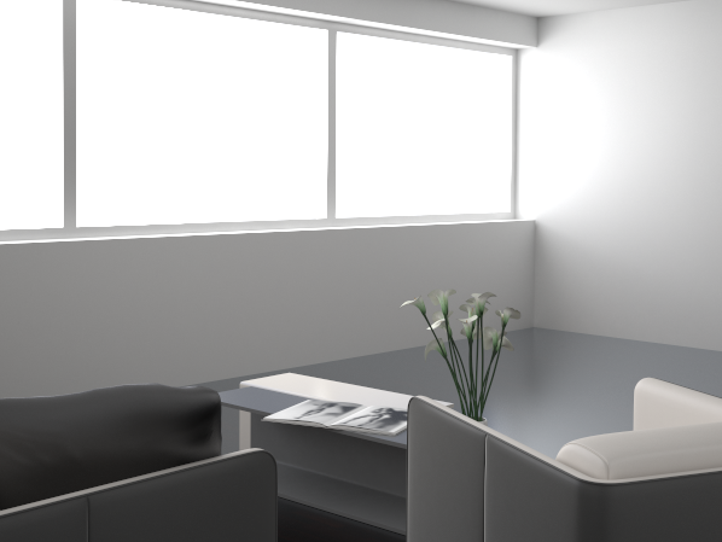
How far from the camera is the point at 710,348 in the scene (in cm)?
753

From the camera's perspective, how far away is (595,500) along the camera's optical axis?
202cm

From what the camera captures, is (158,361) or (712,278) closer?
(158,361)

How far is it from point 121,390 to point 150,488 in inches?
8.0

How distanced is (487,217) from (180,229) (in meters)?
2.92

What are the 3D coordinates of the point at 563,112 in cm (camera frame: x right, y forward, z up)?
(160, 828, 125)

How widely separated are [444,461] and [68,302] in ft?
11.6

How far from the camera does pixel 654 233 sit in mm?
7775

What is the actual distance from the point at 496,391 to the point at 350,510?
232cm

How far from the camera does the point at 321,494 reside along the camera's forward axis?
412cm

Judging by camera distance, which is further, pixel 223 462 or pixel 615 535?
pixel 223 462

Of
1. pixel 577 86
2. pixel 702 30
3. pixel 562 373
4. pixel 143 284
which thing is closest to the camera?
pixel 143 284

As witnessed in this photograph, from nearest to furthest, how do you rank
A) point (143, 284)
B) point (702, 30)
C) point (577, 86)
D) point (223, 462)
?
point (223, 462) → point (143, 284) → point (702, 30) → point (577, 86)

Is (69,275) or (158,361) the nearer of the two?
(69,275)

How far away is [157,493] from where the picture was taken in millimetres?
2079

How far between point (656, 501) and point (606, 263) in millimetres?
6211

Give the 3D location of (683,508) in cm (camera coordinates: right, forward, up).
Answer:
(63, 207, -46)

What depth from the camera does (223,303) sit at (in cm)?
641

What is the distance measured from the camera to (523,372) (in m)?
6.67

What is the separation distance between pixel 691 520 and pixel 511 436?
9.86 feet

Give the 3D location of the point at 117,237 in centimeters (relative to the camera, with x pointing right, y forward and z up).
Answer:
(-136, 601, 19)

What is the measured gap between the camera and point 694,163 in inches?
296

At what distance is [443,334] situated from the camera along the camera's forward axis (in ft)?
25.7
